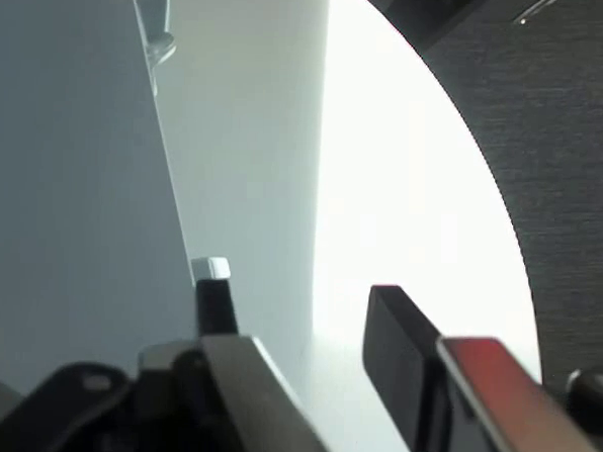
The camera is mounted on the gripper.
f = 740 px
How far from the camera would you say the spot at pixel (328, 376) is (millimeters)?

That's 672 mm.

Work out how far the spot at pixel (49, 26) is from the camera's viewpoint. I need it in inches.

8.2 in.

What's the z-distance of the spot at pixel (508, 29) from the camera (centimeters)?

It's about 155.7 cm away.

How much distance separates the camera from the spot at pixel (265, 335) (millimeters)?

Approximately 661 mm.

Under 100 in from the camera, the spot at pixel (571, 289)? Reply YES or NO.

YES

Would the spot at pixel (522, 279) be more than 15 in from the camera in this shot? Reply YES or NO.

YES

